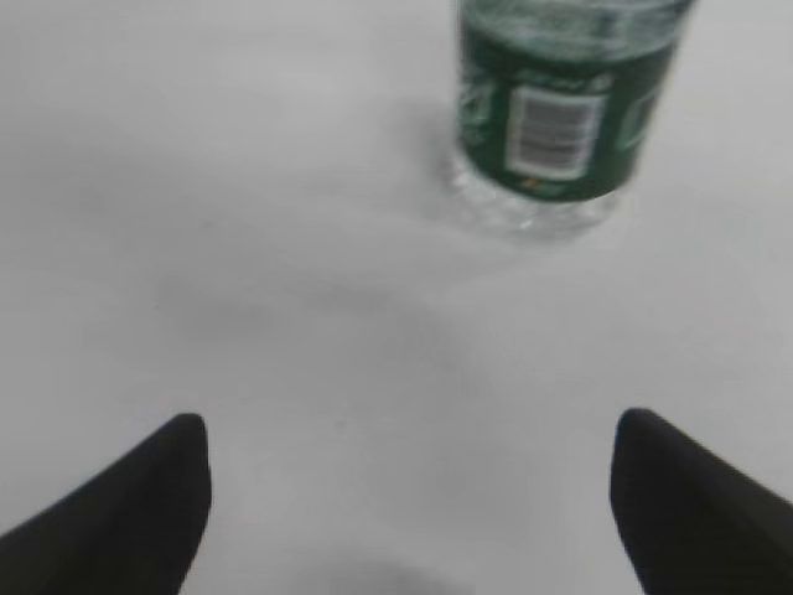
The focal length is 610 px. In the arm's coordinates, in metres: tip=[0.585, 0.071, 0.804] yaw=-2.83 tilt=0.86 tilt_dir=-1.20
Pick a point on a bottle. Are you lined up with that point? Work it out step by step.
Bottle: pixel (554, 118)
Going straight down, the gripper lands at: (418, 502)
Offset right in the image ≈ 0.045 m
Offset up in the image ≈ 0.110 m
Image right, in the arm's axes = (cos(yaw), sin(yaw)) = (cos(-2.83), sin(-2.83)) = (-0.952, -0.307)
Image up, in the arm's axes = (-sin(yaw), cos(yaw)) = (0.307, -0.952)
Move = offset right * image right + offset up * image up = 0.045 * (-0.952, -0.307) + 0.110 * (0.307, -0.952) = (-0.009, -0.119) m
Target = tip + move = (0.585, 0.071) + (-0.009, -0.119) = (0.576, -0.048) m
Distance to move = sqrt((-0.009)^2 + (-0.119)^2) = 0.119 m
Lined up (within 0.02 m)? 0.119 >= 0.02, so no
